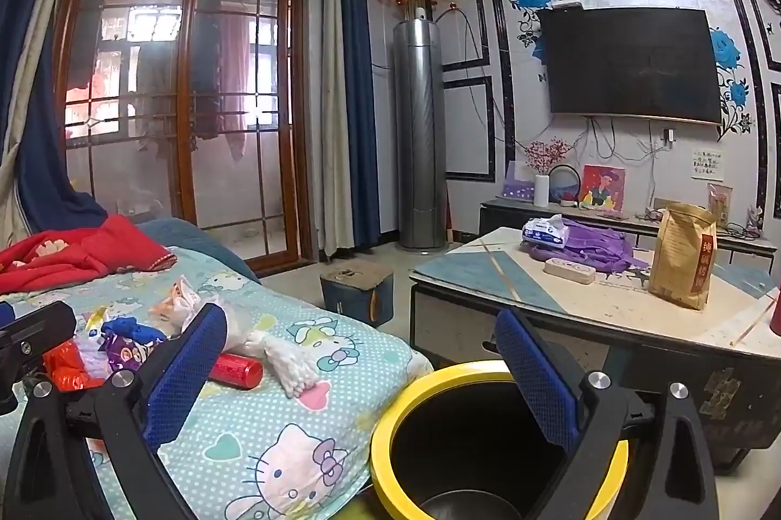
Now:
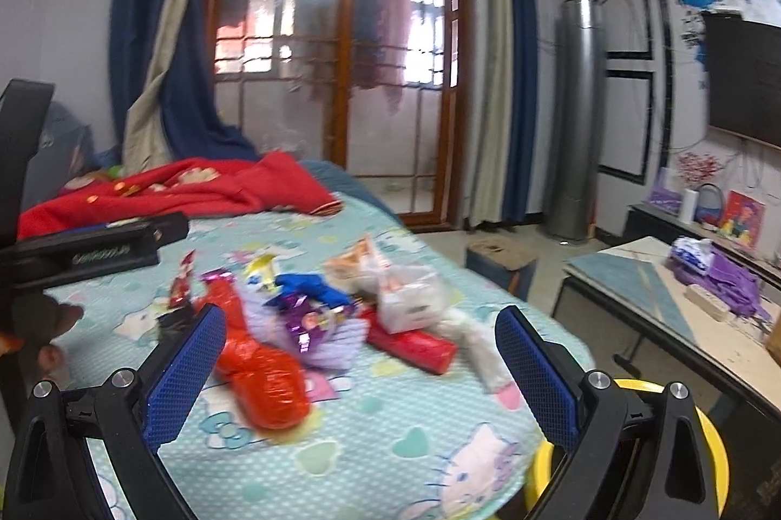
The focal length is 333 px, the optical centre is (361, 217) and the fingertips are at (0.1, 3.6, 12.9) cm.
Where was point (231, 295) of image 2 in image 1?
[69, 344]
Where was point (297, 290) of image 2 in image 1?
[111, 331]
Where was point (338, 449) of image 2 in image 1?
[164, 459]
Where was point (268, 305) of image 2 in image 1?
[101, 350]
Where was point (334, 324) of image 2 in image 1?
[146, 356]
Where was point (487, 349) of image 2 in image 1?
[281, 359]
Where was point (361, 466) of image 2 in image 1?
[183, 470]
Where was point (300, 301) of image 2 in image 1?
[114, 339]
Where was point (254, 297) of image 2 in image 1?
[93, 346]
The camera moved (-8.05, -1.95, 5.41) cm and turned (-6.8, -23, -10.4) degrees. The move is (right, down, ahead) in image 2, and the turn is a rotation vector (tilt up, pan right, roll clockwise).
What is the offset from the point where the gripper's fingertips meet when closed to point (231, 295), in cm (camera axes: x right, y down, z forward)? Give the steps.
In image 1: (69, 344)
Lens distortion: too large to triangulate
Depth ≈ 25.5 cm
Right of the camera ≈ -10.7 cm
Down from the camera ≈ 6.4 cm
Offset = (right, down, depth) − fingertips = (-10.7, 6.4, 25.5) − (0.1, 3.6, 12.9) = (-10.8, 2.8, 12.6) cm
Would closing now pinch that exact spot? no
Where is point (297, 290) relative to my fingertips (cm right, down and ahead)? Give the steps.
In image 1: (111, 331)
Lens distortion: too large to triangulate
Depth ≈ 26.7 cm
Right of the camera ≈ -5.3 cm
Down from the camera ≈ 6.0 cm
Offset = (right, down, depth) − fingertips = (-5.3, 6.0, 26.7) − (0.1, 3.6, 12.9) = (-5.4, 2.4, 13.8) cm
Would closing now pinch that exact spot? no
